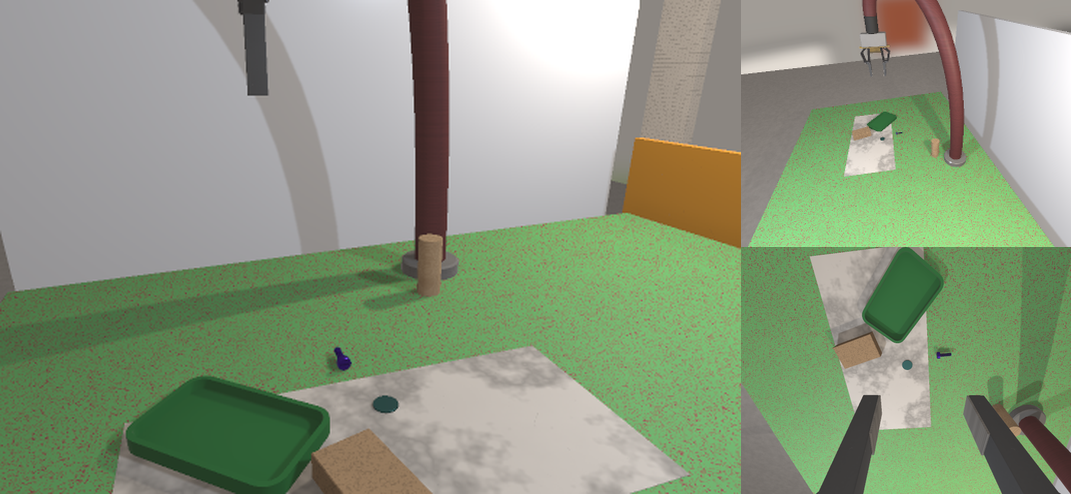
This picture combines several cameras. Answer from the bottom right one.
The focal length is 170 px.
(1) Give me the range from the camera to the tray.
Solution: About 33.4 cm.
(2) Tell me the along-axis distance from the gripper's tips to the coin.
Solution: About 28.2 cm.
(3) How far is the cylinder displaced vertically from the end effector's aim, in the end effector frame?
Solution: 21.4 cm down.
(4) Is the box positioned less than 60 cm from the arm's fingertips?
Solution: Yes.
(5) I need to line up with the coin. How far sideways?
Solution: 0.8 cm to the left.
(6) Shift the hand to face the tray: how much over and up or down?
Solution: 1.8 cm to the left, 4.6 cm up.
(7) Estimate the distance between the camera and the cylinder.
Solution: About 39.1 cm.
(8) The cylinder sits on which side of the fingers, left or right?
Solution: Right.
